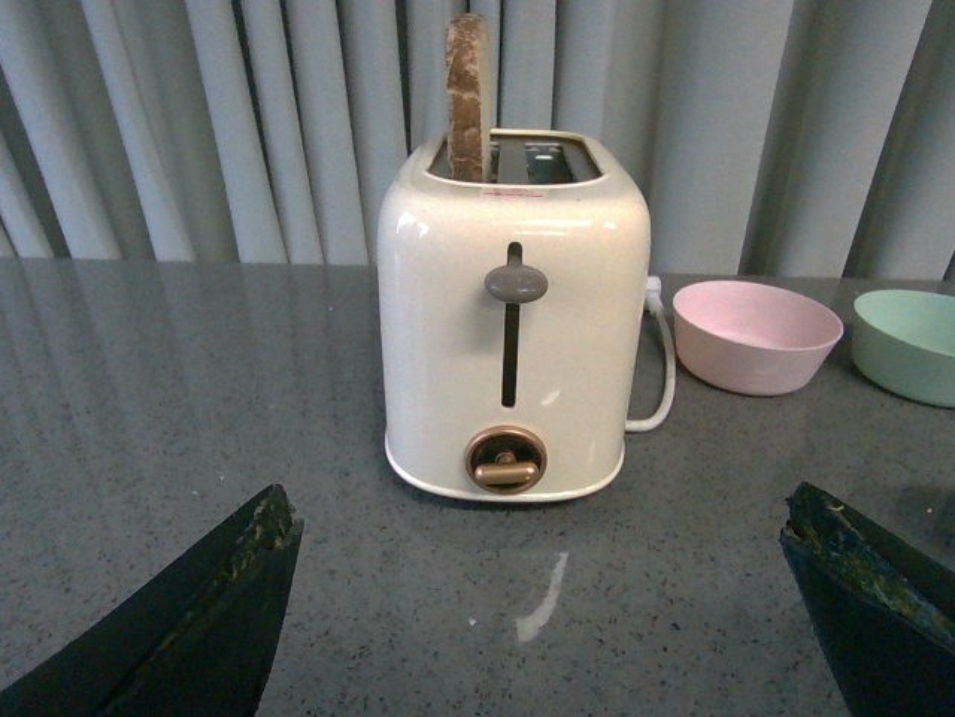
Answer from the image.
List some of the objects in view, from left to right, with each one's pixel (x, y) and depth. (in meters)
bread slice: [469, 85], 0.296 m
white toaster: [512, 303], 0.248 m
pink bowl: [739, 336], 0.495 m
green bowl: [903, 341], 0.402 m

